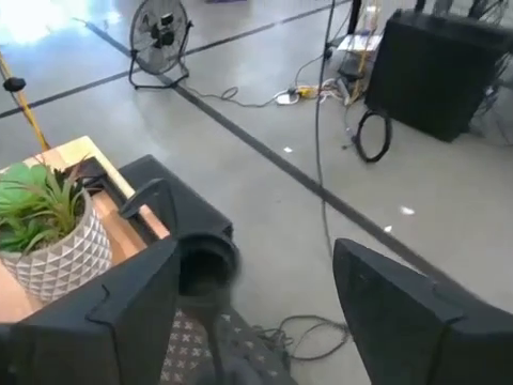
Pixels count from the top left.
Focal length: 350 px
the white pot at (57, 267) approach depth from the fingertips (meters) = 0.27
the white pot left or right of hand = left
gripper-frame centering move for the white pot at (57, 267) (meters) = left 0.22, then down 0.18
